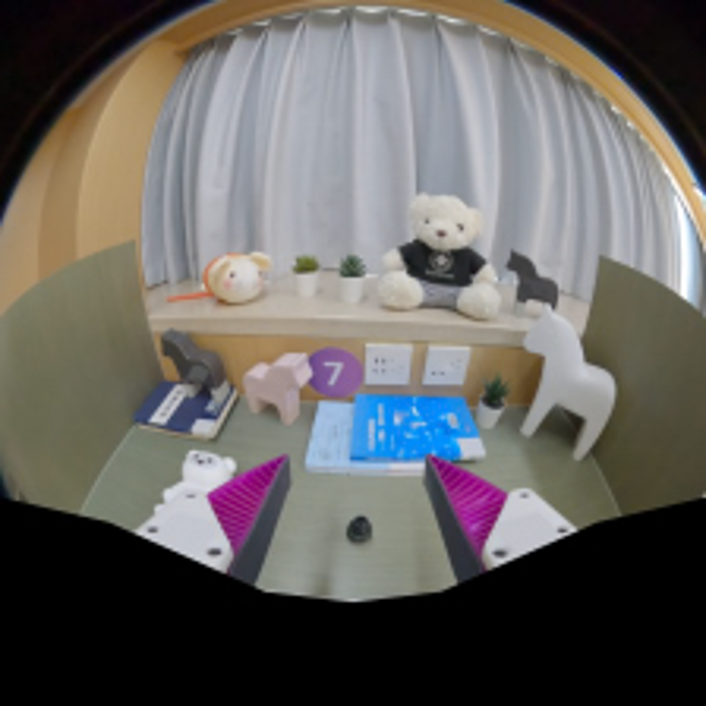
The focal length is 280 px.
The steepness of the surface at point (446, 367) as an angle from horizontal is 89°.
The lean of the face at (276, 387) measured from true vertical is 2°.
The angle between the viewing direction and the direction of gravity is 62°.
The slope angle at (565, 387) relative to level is 89°.
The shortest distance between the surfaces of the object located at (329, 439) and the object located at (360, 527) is 4.7 inches.
